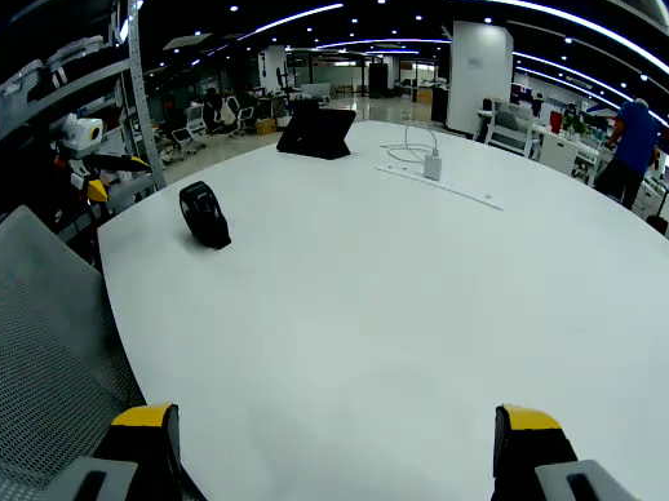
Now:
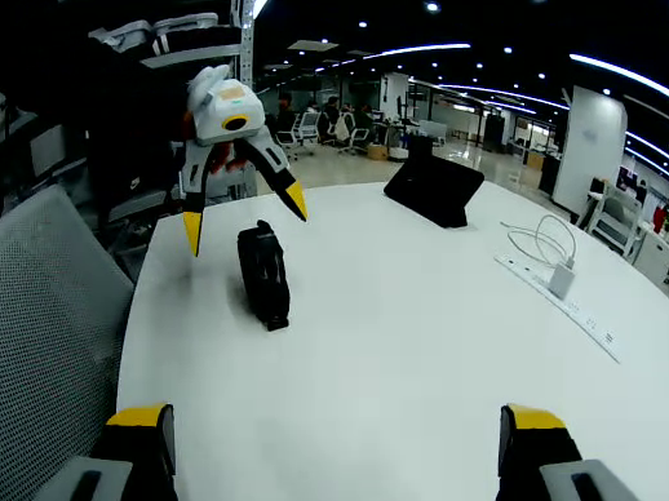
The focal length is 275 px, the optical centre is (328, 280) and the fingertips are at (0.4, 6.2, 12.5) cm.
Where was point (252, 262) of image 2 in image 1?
[193, 209]
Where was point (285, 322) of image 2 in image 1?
[228, 240]
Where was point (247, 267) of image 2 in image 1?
[191, 212]
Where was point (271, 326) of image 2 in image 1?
[218, 247]
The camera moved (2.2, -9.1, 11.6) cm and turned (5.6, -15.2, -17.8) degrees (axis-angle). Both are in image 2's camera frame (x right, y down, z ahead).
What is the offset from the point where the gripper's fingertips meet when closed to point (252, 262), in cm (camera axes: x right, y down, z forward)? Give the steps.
Same point in image 1: (193, 209)
Lens distortion: too large to triangulate
Depth by eye: about 27.6 cm
Right of the camera: about -7.9 cm
Down from the camera: about -1.9 cm
From the fingertips = (right, down, depth) - fingertips = (-7.9, -1.9, 27.6) - (0.4, 6.2, 12.5) = (-8.3, -8.1, 15.1) cm
Is that point where the fingertips would close? no
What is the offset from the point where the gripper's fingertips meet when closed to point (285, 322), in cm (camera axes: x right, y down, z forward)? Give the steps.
Same point in image 1: (228, 240)
Lens distortion: too large to triangulate
Depth by eye: about 29.2 cm
Right of the camera = (x - centre x) * depth / focal length = (285 - 328) * 29.2 / 275 = -4.6 cm
Down from the camera = (y - centre y) * depth / focal length = (322 - 280) * 29.2 / 275 = 4.5 cm
From the fingertips = (right, down, depth) - fingertips = (-4.6, 4.5, 29.2) - (0.4, 6.2, 12.5) = (-5.0, -1.7, 16.7) cm
Is that point where the fingertips would close? no
